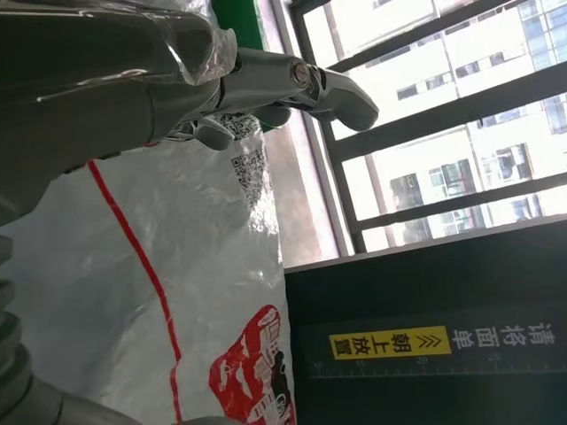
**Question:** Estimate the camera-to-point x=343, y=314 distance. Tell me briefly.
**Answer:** Point x=343, y=314 sits 33.0cm from the camera.

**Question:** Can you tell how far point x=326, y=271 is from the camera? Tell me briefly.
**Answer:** Seen from the camera, point x=326, y=271 lies at a depth of 33.4cm.

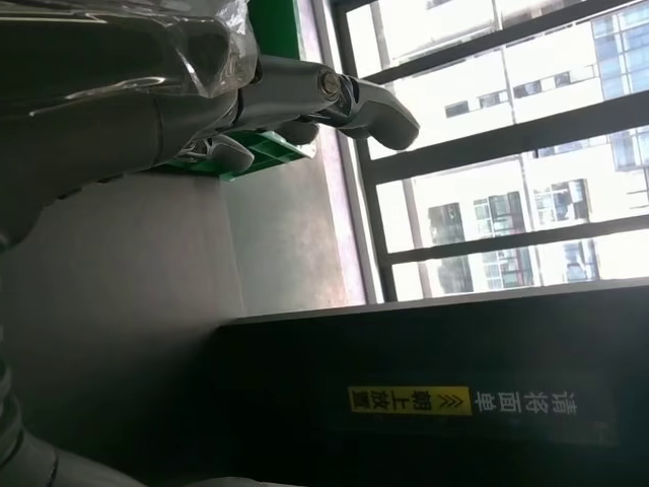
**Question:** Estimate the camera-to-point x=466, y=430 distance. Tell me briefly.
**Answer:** Point x=466, y=430 sits 32.7cm from the camera.

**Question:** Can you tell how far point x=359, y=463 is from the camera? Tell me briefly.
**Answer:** Seen from the camera, point x=359, y=463 lies at a depth of 37.1cm.

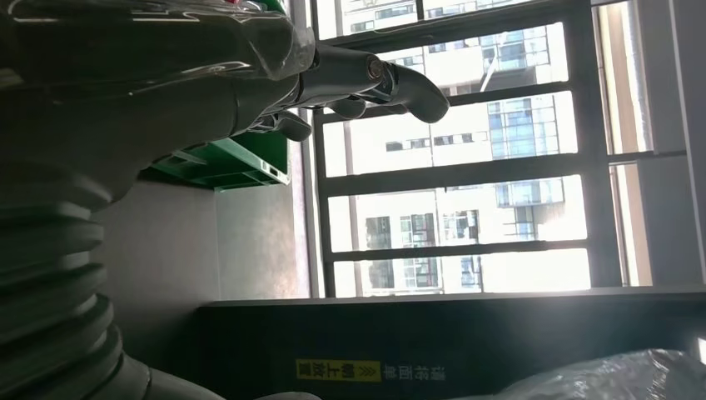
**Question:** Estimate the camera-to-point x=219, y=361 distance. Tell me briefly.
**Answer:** Point x=219, y=361 sits 43.4cm from the camera.

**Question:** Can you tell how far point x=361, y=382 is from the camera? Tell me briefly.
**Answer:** Seen from the camera, point x=361, y=382 lies at a depth of 38.8cm.

